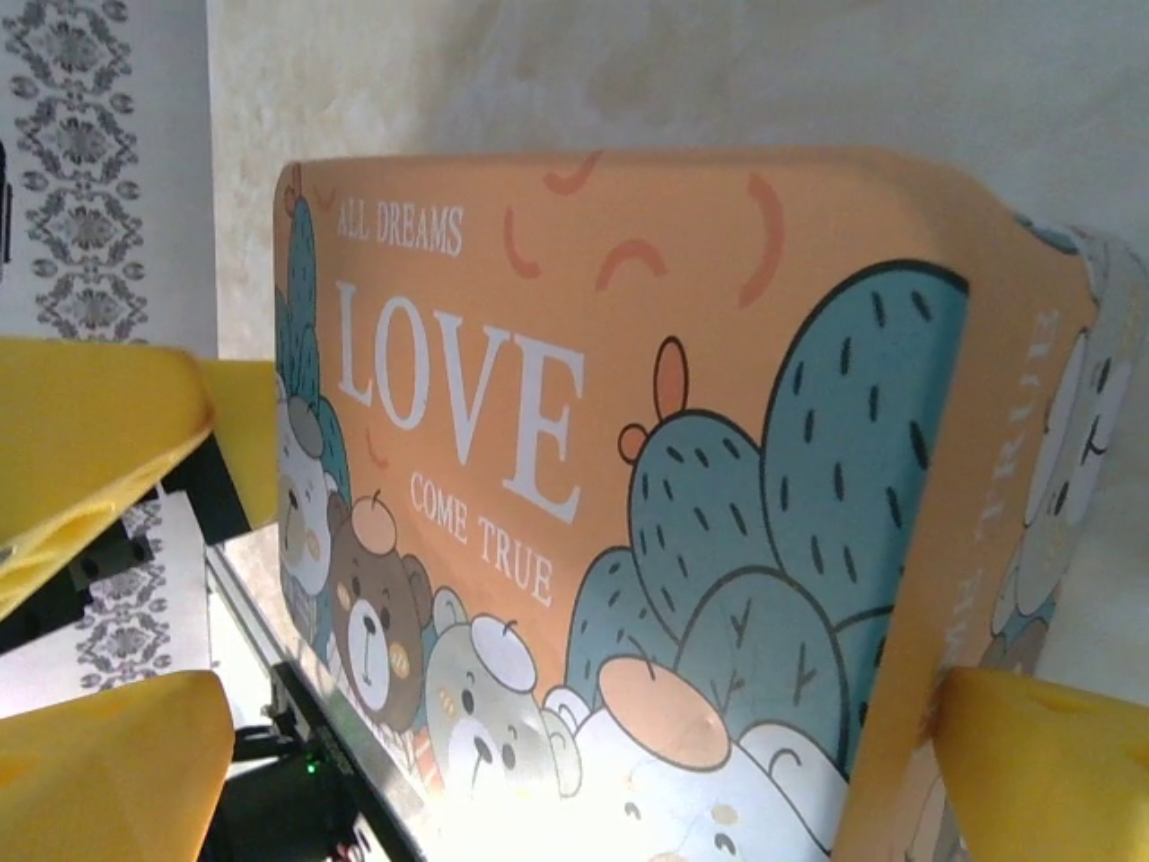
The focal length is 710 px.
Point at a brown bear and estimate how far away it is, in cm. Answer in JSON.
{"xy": [381, 584], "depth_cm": 14.8}
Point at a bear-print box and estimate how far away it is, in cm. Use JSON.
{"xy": [679, 453], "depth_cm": 8.1}
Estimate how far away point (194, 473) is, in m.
0.220
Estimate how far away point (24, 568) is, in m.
0.112
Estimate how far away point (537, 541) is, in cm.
10.3
